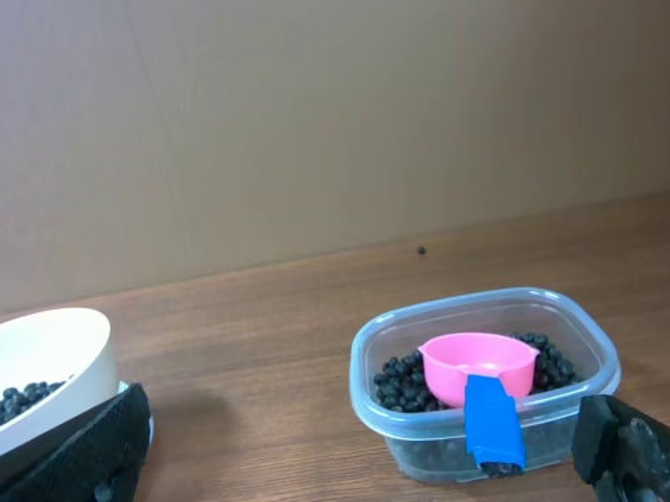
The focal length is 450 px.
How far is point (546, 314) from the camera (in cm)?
33.0
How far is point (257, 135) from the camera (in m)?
0.572
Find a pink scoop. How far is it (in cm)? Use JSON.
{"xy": [462, 354], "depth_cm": 31.8}
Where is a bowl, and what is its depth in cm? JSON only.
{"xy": [49, 347], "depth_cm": 38.3}
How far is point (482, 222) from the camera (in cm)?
63.9
